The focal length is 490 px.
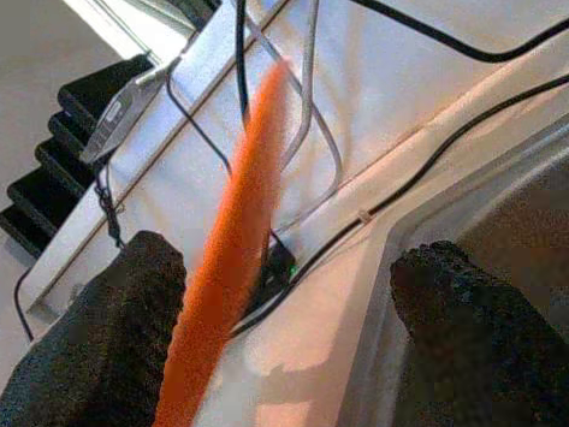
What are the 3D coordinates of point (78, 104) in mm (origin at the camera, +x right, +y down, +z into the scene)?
(-256, -136, 582)

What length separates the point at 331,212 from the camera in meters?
0.494

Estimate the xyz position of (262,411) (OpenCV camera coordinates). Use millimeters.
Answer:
(-16, 141, 336)

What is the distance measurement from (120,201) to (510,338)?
0.567 m

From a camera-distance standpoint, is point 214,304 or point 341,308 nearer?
point 214,304

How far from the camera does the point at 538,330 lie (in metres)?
0.074

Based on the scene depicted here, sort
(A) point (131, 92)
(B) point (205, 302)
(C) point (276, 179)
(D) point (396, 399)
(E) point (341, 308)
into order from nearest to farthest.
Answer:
(B) point (205, 302)
(C) point (276, 179)
(D) point (396, 399)
(E) point (341, 308)
(A) point (131, 92)

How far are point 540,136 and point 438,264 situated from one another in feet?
0.932

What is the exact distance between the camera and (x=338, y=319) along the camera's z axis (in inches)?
14.21

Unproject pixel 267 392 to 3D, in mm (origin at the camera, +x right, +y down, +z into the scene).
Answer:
(-13, 134, 355)

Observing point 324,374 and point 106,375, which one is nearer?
point 106,375

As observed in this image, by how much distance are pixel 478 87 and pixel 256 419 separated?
1.023 ft

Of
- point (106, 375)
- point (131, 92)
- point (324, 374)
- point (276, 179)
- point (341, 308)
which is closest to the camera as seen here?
point (106, 375)

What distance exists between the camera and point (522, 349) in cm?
7.1

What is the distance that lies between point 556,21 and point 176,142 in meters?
0.361

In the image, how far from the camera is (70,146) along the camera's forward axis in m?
0.632

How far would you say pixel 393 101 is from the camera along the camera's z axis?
0.427m

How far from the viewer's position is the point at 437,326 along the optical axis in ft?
0.284

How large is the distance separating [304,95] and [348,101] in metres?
0.041

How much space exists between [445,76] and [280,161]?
304mm

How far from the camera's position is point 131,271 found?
80 millimetres

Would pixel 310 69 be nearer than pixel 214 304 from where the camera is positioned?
No

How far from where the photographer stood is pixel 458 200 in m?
0.353
